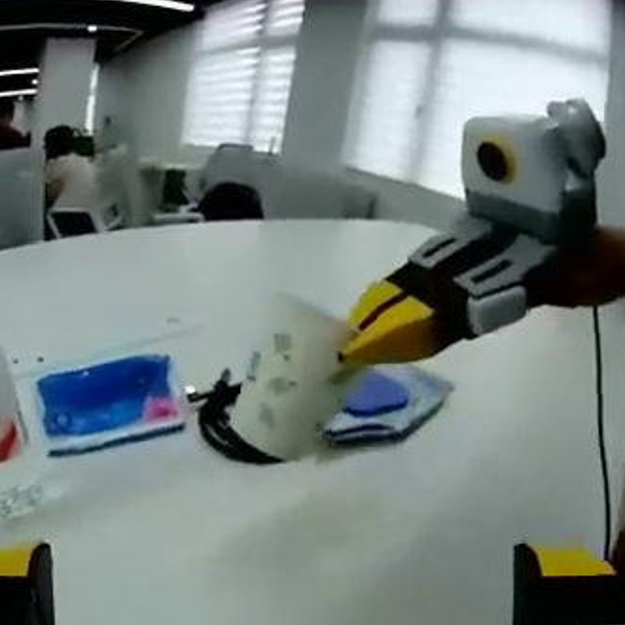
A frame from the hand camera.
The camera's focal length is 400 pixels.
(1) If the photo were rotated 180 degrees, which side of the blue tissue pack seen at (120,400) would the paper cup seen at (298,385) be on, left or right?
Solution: Left.
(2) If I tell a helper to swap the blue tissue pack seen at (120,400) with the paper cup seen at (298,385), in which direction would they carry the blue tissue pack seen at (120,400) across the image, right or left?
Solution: Right.
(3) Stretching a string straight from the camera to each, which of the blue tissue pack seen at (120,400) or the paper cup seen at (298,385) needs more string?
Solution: The blue tissue pack.
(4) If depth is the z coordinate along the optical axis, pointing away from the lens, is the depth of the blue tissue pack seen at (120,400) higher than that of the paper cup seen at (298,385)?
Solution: Yes.
